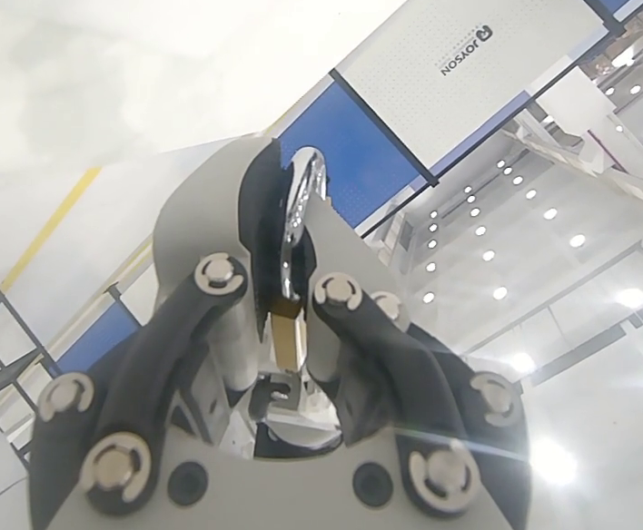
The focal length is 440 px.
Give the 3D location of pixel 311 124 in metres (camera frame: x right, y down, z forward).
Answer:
(-0.076, -1.103, 3.332)

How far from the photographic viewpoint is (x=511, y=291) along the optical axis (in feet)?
20.695

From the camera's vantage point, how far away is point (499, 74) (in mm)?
2840

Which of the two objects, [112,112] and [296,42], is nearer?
[112,112]

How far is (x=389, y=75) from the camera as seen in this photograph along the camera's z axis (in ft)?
9.949

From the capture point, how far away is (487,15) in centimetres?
272.0

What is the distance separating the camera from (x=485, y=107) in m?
2.941

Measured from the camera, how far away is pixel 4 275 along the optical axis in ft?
7.257

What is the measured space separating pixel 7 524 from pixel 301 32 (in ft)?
1.812

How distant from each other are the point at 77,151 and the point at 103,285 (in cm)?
442.6

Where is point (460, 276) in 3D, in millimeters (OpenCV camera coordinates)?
(2090, 153, 6830)

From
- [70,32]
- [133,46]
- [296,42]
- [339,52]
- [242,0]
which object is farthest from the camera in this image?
[339,52]

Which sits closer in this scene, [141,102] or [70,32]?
[70,32]

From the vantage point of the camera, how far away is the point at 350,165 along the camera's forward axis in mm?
3368

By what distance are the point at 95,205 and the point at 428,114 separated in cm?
229.3

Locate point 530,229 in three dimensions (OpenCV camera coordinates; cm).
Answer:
(294.5, -51.1, 631.8)

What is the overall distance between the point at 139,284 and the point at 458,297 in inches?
180.63

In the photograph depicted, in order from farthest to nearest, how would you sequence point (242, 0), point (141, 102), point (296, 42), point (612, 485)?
point (612, 485) → point (296, 42) → point (141, 102) → point (242, 0)

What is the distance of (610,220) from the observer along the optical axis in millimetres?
5488

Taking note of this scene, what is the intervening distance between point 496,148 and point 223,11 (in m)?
7.645

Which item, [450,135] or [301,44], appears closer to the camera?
[301,44]

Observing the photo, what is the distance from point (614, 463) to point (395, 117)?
378.9cm

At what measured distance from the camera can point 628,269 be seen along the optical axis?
5166 millimetres
